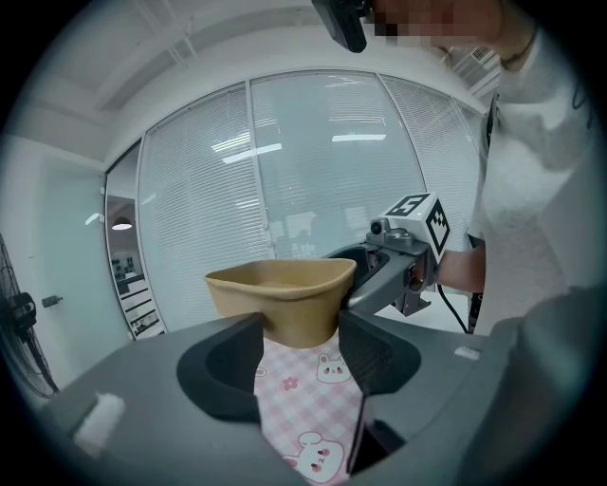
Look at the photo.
3D distance between pixel column 387, row 188 and pixel column 351, row 113 - 58.3 centimeters.
Distance (pixel column 316, row 143, pixel column 172, row 245) - 119.9 centimeters.
range to pixel column 378, row 172 - 78.4 centimeters.
3D dist pixel column 378, row 172 to pixel column 211, row 138 - 115.7 centimeters.
range to pixel column 316, row 143 - 77.2 centimeters.
pixel column 351, row 113 range from camera - 75.6 centimeters.
viewer distance to pixel column 387, row 188 - 79.1 centimeters.
pixel column 211, row 138 distance from lens - 77.4 centimeters.
